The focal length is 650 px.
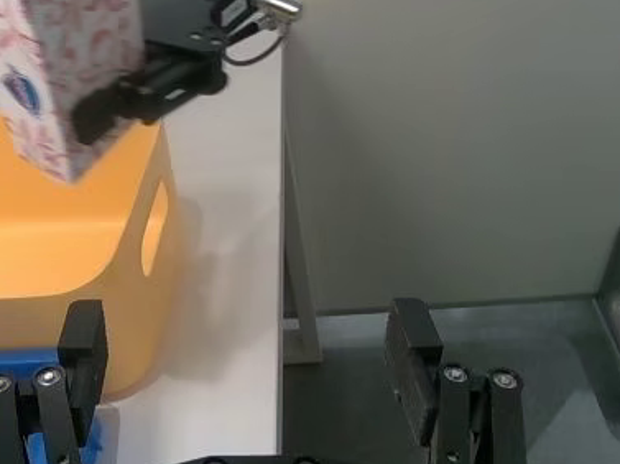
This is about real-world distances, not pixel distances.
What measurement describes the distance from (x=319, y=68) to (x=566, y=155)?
47.3 centimetres

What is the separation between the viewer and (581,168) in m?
1.214

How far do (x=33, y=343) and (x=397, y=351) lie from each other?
28.8cm

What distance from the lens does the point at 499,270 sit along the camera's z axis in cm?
140.6

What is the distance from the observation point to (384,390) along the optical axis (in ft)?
4.781

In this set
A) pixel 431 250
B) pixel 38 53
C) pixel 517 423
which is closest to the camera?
pixel 517 423

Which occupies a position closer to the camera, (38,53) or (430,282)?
(38,53)

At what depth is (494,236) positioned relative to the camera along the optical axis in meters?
1.329

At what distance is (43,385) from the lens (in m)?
0.146

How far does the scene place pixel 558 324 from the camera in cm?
156.6

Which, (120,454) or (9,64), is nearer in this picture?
(9,64)

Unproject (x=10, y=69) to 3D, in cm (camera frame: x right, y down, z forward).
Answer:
(-12.2, -6.6, 25.1)

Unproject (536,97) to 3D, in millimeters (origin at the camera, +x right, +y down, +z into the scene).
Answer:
(361, -215, 1099)

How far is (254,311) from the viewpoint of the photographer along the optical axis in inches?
20.18

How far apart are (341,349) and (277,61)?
86.5 cm

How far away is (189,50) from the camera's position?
285mm

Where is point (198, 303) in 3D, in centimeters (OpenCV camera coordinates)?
(-9.1, 5.8, 52.0)

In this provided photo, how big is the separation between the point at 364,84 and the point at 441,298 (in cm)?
59.6

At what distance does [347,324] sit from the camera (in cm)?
158.9

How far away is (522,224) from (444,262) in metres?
0.166

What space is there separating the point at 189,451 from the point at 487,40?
821mm

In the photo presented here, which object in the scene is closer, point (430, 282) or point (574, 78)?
point (574, 78)

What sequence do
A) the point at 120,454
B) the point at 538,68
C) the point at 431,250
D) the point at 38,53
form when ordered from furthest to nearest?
the point at 431,250, the point at 538,68, the point at 120,454, the point at 38,53
